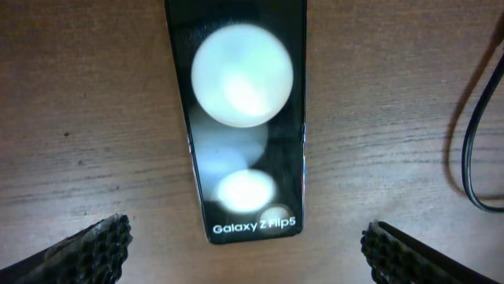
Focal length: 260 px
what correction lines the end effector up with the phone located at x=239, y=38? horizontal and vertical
left by 0.006m, up by 0.062m
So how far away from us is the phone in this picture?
0.134m
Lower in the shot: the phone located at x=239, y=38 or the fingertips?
the fingertips
